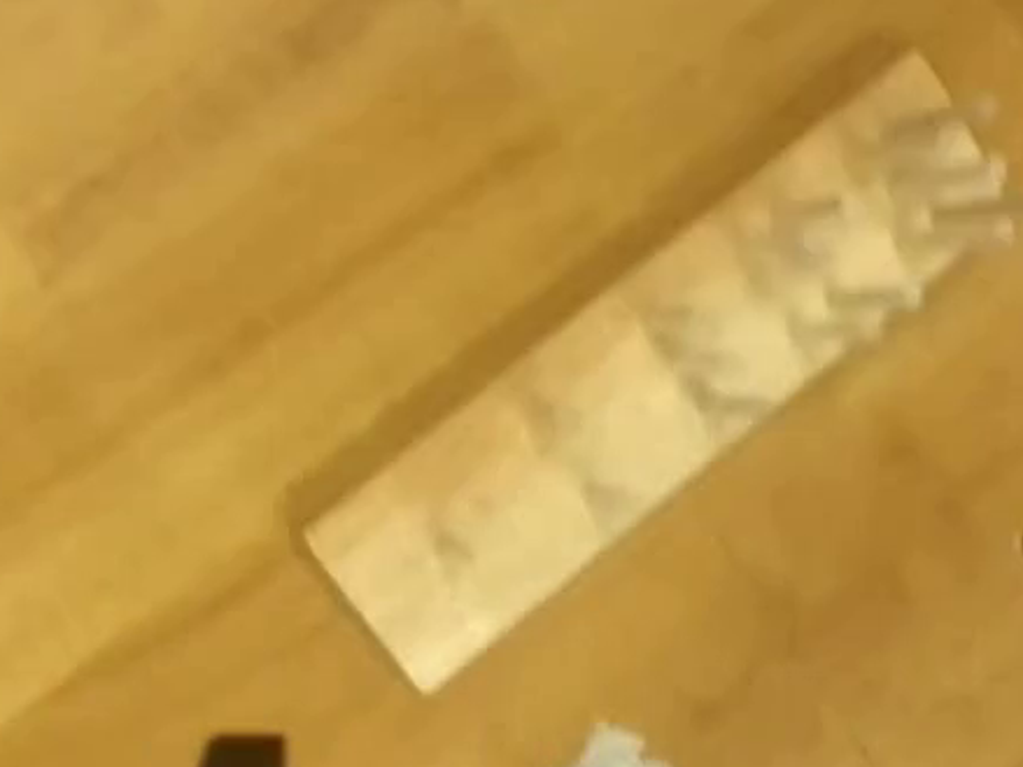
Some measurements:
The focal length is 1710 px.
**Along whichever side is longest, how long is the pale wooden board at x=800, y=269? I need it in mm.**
213 millimetres

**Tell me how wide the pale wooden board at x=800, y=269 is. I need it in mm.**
52 millimetres

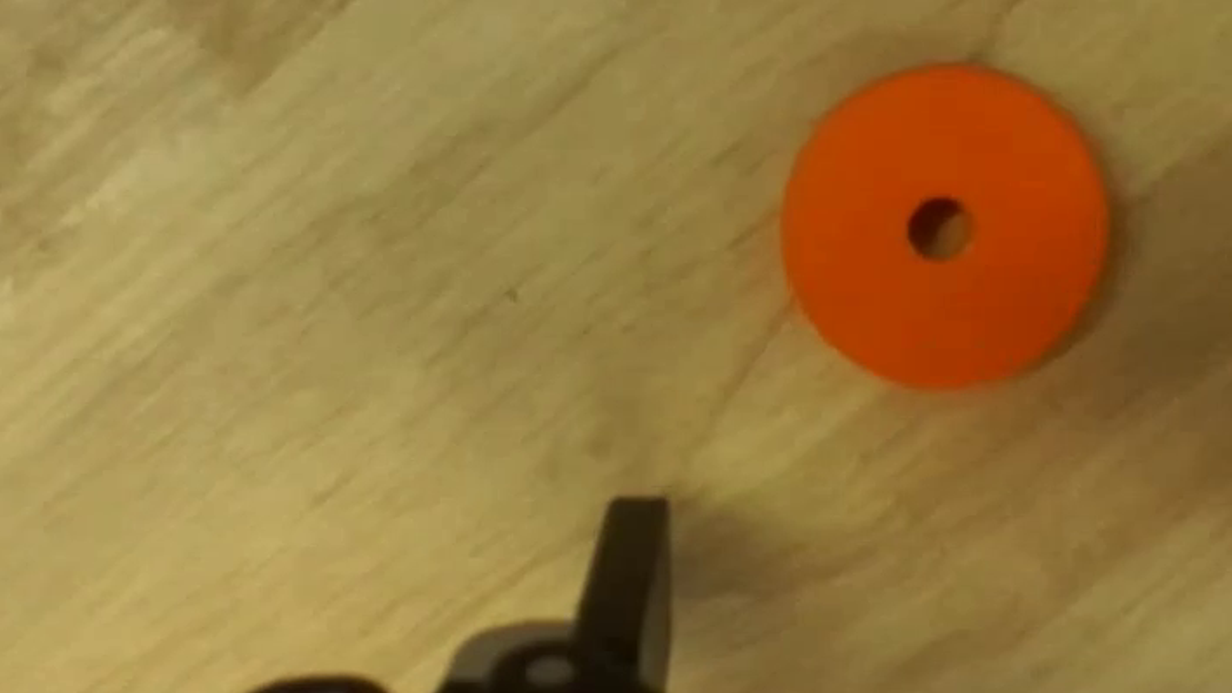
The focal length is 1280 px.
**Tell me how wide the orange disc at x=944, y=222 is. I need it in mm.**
38 millimetres

